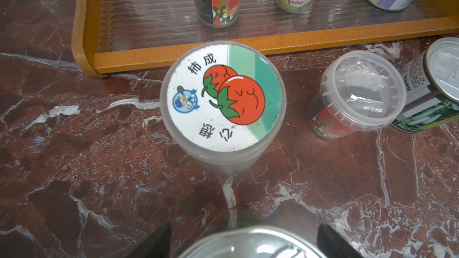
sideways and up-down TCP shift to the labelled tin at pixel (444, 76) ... Right: 19.2 centimetres, up: 6.3 centimetres
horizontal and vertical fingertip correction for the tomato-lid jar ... Left: 1.3 centimetres, up: 5.9 centimetres
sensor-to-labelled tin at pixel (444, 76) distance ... 16.2 centimetres
